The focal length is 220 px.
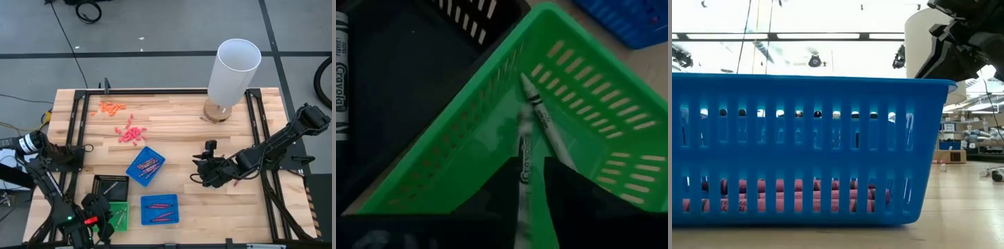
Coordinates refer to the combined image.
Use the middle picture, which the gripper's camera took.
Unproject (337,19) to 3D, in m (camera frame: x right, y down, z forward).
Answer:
(-0.097, -0.062, 0.137)

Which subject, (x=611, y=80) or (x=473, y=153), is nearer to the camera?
(x=611, y=80)

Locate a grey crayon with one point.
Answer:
[524,181]

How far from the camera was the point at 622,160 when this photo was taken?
0.15m

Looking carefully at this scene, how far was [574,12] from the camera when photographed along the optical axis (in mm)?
177

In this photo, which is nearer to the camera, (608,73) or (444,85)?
(608,73)

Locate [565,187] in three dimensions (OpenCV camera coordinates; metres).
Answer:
(0.020, 0.020, 0.071)

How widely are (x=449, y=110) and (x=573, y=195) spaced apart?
5.8 centimetres

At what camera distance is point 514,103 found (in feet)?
0.51

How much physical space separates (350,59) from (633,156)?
18.9cm

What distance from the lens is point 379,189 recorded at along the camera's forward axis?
86 millimetres

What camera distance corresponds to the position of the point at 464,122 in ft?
0.40

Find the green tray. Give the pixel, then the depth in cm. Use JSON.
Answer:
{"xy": [615, 131], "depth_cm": 14.9}

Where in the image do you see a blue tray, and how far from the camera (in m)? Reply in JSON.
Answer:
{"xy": [664, 19], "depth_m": 0.136}

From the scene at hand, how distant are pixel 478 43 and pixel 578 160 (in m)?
0.11

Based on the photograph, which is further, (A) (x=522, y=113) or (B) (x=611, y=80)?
(A) (x=522, y=113)

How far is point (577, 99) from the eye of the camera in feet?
0.48

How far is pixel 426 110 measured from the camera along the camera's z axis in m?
0.15

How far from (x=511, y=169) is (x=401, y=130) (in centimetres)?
9.0

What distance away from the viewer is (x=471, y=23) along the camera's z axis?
0.14 m
